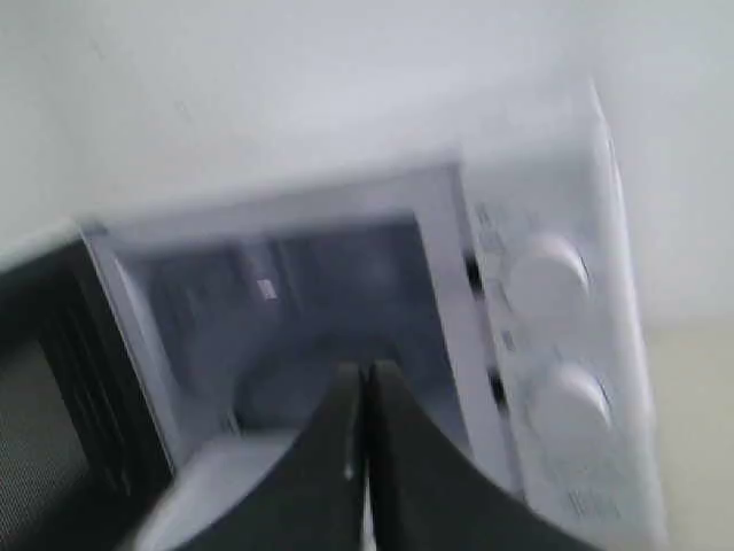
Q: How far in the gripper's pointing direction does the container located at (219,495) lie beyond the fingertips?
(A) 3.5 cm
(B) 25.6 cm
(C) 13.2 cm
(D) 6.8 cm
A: B
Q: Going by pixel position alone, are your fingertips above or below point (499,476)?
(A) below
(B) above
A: B
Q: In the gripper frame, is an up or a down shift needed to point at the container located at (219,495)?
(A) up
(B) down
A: B
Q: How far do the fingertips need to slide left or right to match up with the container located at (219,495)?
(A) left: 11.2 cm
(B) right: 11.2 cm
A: A
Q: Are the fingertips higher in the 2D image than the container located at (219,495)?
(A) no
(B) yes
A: B
